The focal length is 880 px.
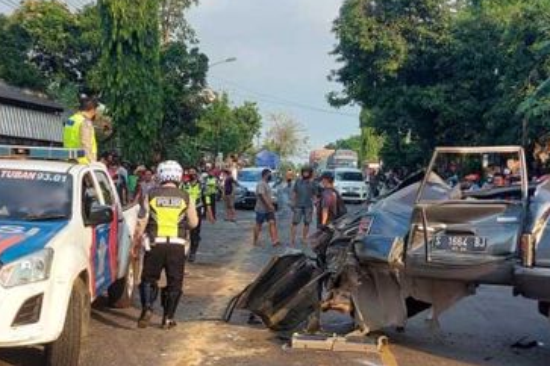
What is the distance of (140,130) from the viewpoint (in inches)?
1383

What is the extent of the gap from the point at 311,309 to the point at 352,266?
0.79m

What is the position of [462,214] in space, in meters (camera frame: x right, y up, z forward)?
(1.68, -0.28, 7.89)

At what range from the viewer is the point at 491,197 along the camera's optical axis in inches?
335

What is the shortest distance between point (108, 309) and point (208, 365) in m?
3.14

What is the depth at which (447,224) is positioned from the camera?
7.91 m

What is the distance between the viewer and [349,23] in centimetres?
3340

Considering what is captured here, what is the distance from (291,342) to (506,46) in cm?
2474

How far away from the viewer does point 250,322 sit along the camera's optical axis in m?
9.69

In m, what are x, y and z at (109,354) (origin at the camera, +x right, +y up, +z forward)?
(-1.49, -1.55, 7.89)

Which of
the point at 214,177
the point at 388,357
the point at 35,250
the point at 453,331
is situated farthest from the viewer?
the point at 214,177

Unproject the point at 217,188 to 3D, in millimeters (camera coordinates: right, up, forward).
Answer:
(-1851, -178, 28367)

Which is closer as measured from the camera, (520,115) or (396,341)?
(396,341)

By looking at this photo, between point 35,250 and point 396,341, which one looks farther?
point 396,341

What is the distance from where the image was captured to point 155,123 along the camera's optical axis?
3535 cm

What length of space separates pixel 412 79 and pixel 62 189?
2672 cm

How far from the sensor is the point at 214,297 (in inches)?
461

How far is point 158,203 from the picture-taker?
29.0 feet

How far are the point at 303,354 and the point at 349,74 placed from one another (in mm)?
27531

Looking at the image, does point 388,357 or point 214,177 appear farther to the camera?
point 214,177

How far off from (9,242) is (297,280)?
130 inches

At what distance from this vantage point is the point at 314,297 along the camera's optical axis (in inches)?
346

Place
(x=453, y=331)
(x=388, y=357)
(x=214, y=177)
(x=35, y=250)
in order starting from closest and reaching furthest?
1. (x=35, y=250)
2. (x=388, y=357)
3. (x=453, y=331)
4. (x=214, y=177)
